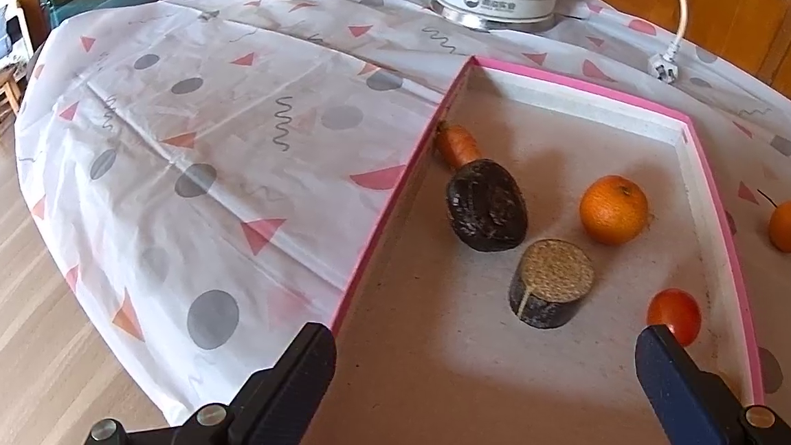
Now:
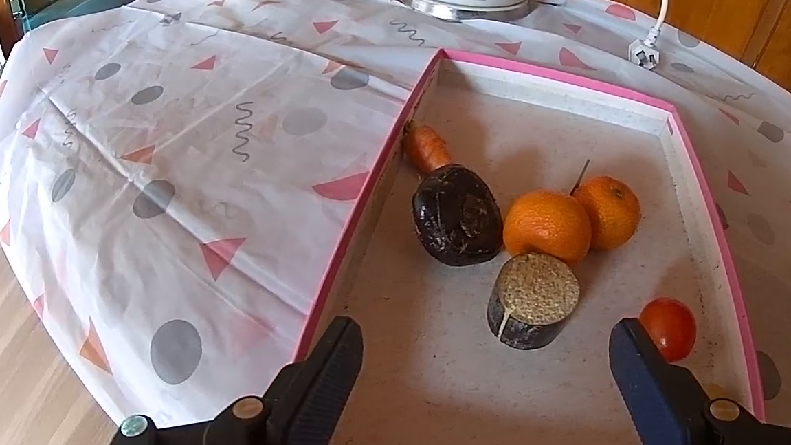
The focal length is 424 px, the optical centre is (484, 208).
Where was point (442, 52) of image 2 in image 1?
[473, 59]
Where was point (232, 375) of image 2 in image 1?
[268, 341]
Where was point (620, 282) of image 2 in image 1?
[633, 275]
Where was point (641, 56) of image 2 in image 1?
[660, 69]
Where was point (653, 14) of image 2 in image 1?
[673, 30]
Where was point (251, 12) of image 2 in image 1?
[288, 13]
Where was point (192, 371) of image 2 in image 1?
[228, 337]
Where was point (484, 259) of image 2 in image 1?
[509, 246]
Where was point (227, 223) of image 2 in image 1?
[268, 205]
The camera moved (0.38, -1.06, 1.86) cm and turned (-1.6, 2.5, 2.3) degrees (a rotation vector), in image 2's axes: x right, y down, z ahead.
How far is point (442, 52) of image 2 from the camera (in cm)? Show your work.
Same point in image 1: (473, 59)
Lens distortion: too large to triangulate
Depth ≈ 29.2 cm
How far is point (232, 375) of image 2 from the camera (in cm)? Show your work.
Same point in image 1: (268, 341)
Lens distortion: too large to triangulate
Depth ≈ 14.4 cm
